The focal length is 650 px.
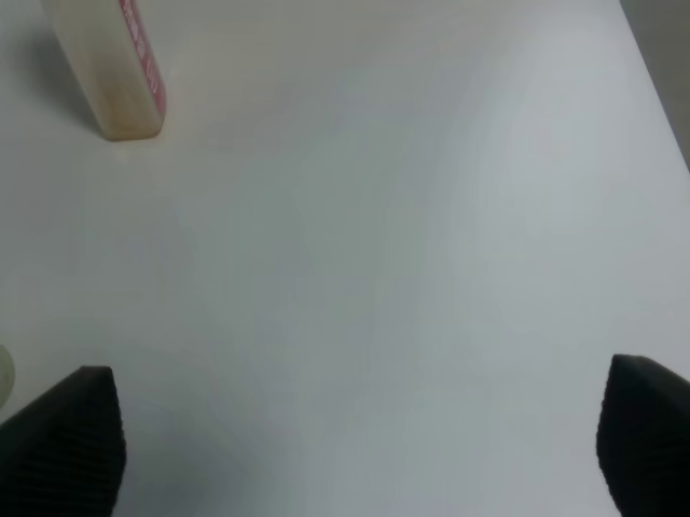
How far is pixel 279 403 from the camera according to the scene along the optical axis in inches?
13.14

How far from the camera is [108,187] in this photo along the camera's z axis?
0.406 m

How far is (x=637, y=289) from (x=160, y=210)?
11.07 inches

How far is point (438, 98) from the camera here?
44.1cm

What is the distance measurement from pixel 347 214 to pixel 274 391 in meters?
0.118

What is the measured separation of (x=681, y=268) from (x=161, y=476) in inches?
11.87

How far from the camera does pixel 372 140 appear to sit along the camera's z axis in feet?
1.389

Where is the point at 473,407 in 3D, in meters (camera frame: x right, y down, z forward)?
(0.067, 0.074, 0.331)

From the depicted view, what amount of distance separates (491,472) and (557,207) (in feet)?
0.548

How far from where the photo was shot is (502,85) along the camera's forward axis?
0.446 metres

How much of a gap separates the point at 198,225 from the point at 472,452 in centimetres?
20.3

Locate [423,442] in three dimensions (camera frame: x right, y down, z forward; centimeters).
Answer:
(4.0, 8.9, 32.2)

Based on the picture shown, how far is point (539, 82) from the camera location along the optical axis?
0.447 meters

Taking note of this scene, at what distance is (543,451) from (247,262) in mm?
189

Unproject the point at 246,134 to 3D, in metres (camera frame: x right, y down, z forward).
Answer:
(-0.063, -0.085, 0.427)

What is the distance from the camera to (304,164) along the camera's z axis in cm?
41.4

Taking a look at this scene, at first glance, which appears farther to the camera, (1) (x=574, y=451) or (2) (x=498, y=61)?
(2) (x=498, y=61)

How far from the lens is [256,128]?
43.0cm

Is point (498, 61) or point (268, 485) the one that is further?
point (498, 61)

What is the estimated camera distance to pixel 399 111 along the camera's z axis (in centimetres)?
43.6

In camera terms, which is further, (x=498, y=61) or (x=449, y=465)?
(x=498, y=61)
